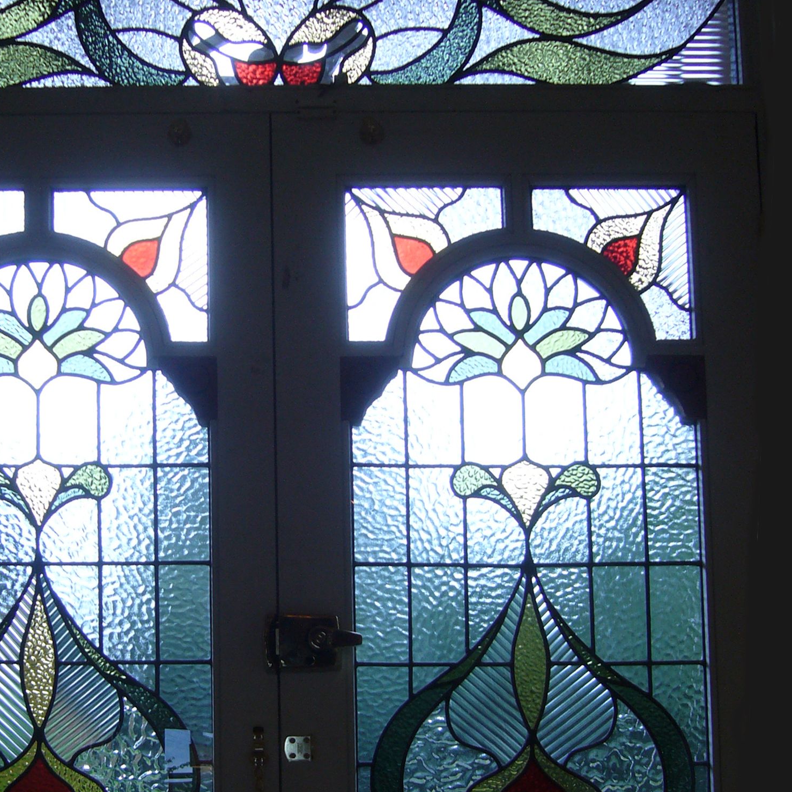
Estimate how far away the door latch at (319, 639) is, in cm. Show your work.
Endpoints: (265, 642), (362, 640)
Actual span: about 13.6 cm
Span in pixels = sqrt((362 - 265)^2 + (642 - 640)^2) = 97 px
Focal length: about 1390 px
Distance = focal length * actual span / span in pixels = 1390 * 13.6 / 97 = 194.9 cm
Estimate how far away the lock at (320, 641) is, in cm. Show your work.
Endpoints: (265, 642), (362, 640)
Actual span: about 13.6 cm
Span in pixels = sqrt((362 - 265)^2 + (642 - 640)^2) = 97 px
Distance = focal length * actual span / span in pixels = 1390 * 13.6 / 97 = 194.9 cm
